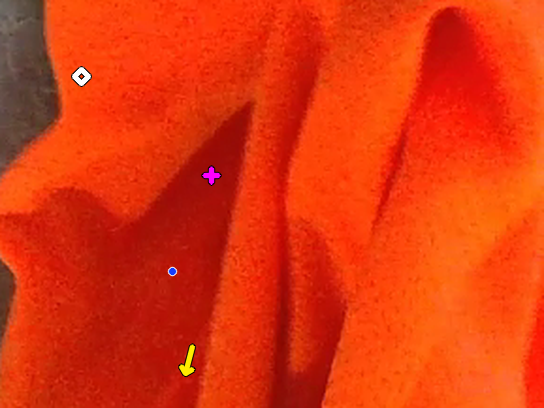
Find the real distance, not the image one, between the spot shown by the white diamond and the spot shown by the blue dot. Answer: About 3.8cm
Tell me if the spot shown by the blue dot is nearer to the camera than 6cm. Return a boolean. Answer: False
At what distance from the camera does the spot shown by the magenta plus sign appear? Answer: About 13.2cm
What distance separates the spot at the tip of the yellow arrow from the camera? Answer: About 12.2cm
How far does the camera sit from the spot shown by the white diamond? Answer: About 12.7cm
